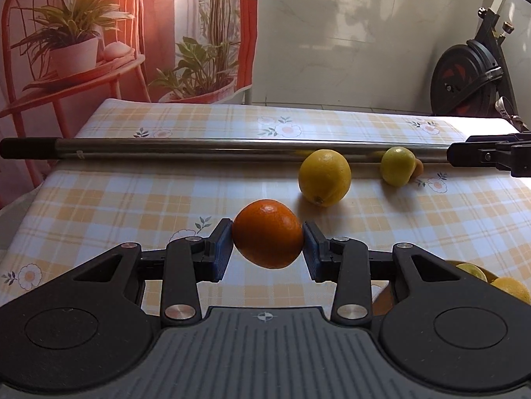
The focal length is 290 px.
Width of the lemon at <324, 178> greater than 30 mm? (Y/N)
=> Y.
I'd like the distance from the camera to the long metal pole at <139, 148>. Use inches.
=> 13.2
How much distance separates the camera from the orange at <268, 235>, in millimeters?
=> 129
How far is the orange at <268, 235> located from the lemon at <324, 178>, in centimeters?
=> 16.4
